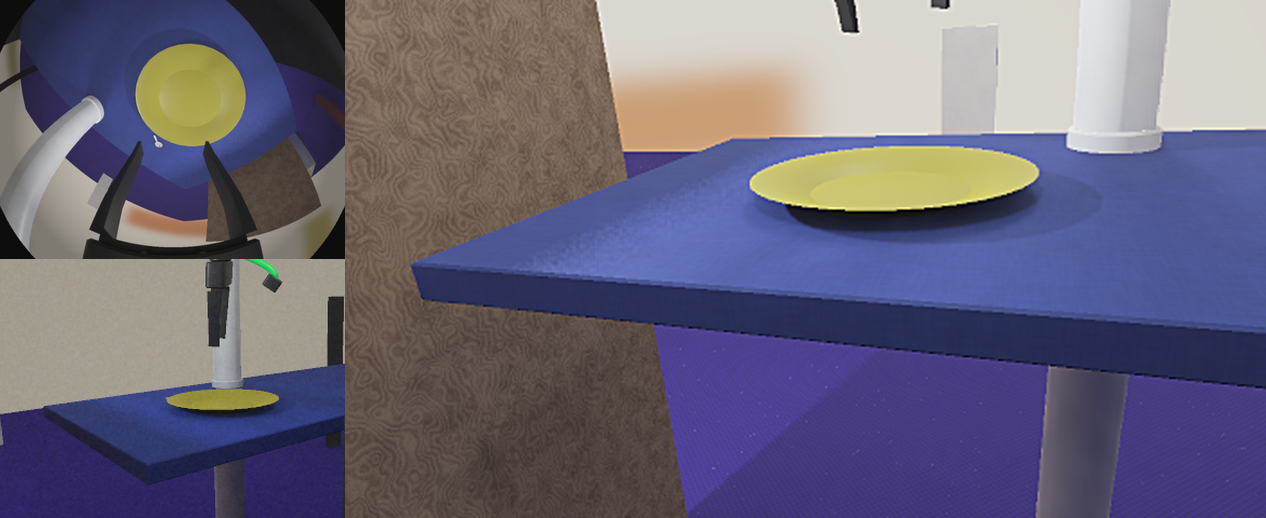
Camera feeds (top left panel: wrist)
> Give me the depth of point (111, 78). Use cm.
Around 24.4 cm
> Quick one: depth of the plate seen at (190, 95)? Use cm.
Around 23.9 cm
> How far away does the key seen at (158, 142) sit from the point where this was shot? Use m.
Around 0.340 m
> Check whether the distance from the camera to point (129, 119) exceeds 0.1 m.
Yes
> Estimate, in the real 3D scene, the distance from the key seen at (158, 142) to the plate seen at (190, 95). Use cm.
Around 17.0 cm
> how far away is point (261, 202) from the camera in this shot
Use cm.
Around 33.4 cm
